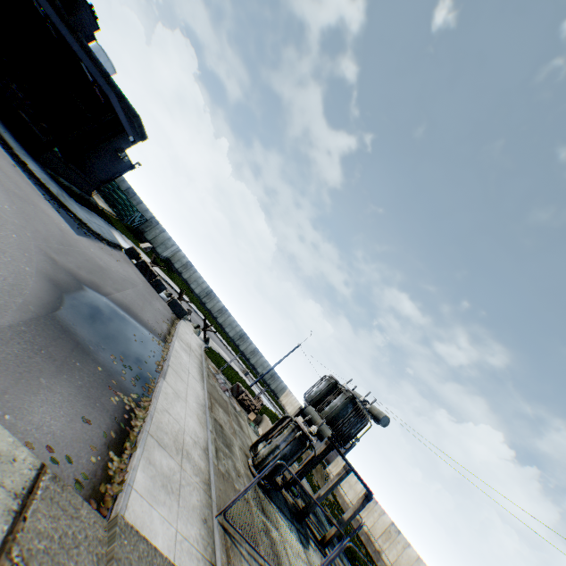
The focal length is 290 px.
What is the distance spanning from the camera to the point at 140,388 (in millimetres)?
9179

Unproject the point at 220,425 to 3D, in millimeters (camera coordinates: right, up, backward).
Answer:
(-2940, -6702, -13361)

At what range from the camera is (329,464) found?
3911 centimetres

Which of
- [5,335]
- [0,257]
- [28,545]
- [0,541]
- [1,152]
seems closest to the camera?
[0,541]

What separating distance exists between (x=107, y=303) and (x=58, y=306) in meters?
3.71

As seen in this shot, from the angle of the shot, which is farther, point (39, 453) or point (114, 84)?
point (114, 84)

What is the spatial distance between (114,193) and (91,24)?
15973mm

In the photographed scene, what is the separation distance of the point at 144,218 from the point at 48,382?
37497mm

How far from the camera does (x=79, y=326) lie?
8.49 metres

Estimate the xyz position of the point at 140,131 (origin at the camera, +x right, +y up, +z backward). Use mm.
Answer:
(-11723, 12372, -23418)

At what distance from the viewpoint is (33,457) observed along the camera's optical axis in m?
4.37

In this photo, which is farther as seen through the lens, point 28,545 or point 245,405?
point 245,405

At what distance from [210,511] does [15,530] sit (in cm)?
558

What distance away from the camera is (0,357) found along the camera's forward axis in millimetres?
5155

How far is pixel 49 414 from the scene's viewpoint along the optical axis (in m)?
5.25

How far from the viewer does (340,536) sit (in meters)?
20.2

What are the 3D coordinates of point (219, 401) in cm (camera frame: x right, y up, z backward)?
(-366, -675, -1618)

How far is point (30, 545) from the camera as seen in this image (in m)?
3.05

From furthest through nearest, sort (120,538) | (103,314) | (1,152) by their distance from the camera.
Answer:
(1,152)
(103,314)
(120,538)

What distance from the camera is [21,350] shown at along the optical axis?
5.74 m

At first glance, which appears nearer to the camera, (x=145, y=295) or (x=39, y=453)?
(x=39, y=453)

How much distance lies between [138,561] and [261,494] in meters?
8.77

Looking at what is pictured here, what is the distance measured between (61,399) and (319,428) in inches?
502
